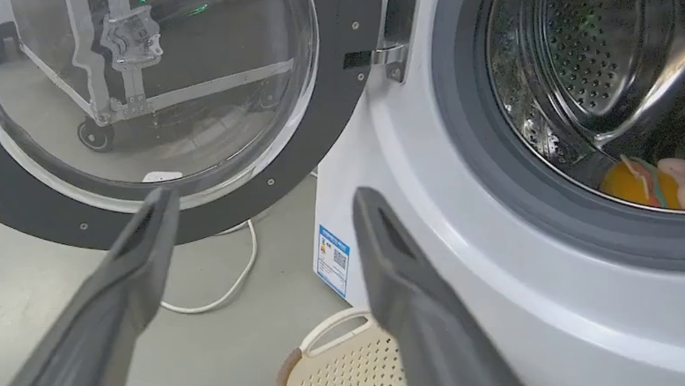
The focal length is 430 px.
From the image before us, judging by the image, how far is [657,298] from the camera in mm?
406

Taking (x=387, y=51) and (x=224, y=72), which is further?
(x=387, y=51)

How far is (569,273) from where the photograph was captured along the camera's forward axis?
1.490 ft

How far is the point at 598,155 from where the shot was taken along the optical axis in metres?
0.731

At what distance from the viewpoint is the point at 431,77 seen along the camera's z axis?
486 millimetres

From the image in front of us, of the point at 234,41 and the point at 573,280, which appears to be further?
the point at 573,280

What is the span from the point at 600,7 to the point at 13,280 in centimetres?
109.5

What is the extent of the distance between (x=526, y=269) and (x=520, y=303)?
36 millimetres

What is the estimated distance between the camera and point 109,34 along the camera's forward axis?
30.6 cm

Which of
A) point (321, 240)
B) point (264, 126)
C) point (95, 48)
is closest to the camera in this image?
point (95, 48)

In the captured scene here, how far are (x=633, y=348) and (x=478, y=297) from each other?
14.2 cm

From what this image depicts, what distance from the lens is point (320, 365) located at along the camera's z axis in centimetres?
53.2

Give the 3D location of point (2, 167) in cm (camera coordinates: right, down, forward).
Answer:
(-30.7, -2.2, 33.9)

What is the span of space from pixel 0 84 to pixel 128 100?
9.9 cm

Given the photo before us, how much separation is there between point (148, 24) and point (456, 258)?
0.405 m

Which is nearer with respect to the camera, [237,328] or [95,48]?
[95,48]

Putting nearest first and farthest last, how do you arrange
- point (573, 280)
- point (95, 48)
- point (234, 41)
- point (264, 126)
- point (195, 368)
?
1. point (95, 48)
2. point (234, 41)
3. point (264, 126)
4. point (573, 280)
5. point (195, 368)

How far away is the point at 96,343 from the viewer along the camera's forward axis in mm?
65

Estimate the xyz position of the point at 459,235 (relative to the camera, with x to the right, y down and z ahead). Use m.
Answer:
(0.130, 0.048, 0.530)

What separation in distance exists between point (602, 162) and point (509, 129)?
0.257 m

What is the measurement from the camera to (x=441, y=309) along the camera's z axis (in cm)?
8.0

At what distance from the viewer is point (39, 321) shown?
2.148 feet

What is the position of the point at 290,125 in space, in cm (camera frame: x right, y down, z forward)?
(-4.7, -6.1, 38.6)
